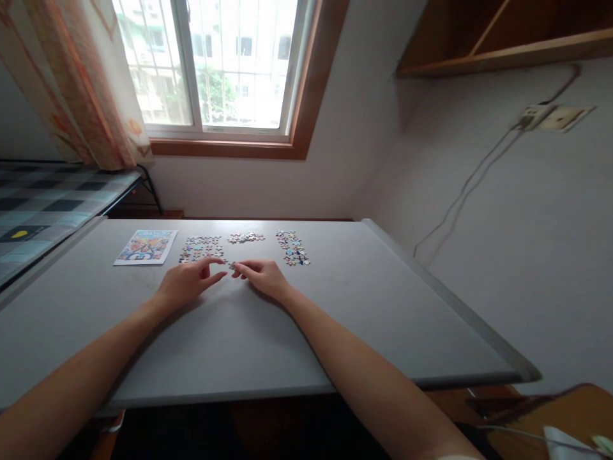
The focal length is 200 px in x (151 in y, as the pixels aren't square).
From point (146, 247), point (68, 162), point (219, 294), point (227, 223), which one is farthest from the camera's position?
point (68, 162)

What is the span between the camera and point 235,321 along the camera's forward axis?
321mm

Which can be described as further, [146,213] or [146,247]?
[146,213]

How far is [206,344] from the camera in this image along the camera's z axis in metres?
0.28

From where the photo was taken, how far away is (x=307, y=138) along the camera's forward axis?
1.13m

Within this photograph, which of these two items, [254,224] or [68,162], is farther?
[68,162]

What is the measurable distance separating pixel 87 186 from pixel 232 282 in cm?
99.0

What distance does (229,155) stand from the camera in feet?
3.63

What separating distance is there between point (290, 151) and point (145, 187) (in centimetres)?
87.6

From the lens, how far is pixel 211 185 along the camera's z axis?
3.884ft

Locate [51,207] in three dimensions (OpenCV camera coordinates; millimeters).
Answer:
(-973, -118, 568)

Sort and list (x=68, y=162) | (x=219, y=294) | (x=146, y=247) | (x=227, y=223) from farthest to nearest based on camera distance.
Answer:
(x=68, y=162), (x=227, y=223), (x=146, y=247), (x=219, y=294)

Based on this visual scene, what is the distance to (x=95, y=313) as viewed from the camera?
264 mm

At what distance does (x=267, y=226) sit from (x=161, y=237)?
0.29 meters

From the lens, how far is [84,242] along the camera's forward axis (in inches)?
14.73

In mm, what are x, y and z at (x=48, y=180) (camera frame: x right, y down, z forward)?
(-1168, -303, 671)

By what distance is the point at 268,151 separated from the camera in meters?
1.14

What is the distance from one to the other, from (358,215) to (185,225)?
46.17 inches

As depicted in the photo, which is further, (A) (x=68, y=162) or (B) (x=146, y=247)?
(A) (x=68, y=162)

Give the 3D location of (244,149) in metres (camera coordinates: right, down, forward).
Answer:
(-0.351, -0.604, 1.097)

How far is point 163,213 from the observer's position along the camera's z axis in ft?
3.96

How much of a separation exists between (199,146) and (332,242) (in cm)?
103.3

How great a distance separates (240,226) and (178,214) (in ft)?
3.26
